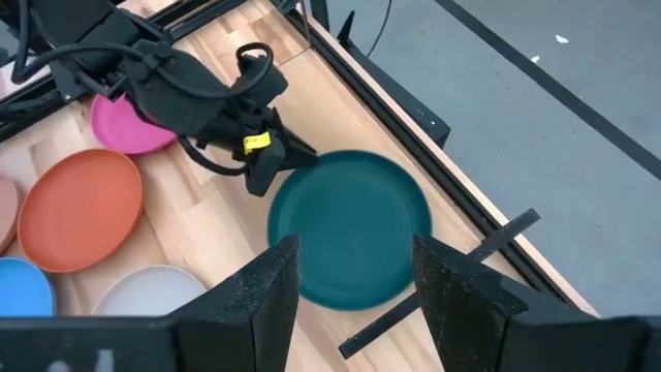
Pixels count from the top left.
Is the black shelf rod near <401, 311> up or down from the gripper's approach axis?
down
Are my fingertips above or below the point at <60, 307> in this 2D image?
above
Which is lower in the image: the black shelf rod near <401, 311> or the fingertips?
the black shelf rod near <401, 311>
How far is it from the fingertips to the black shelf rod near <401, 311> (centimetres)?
18.8cm
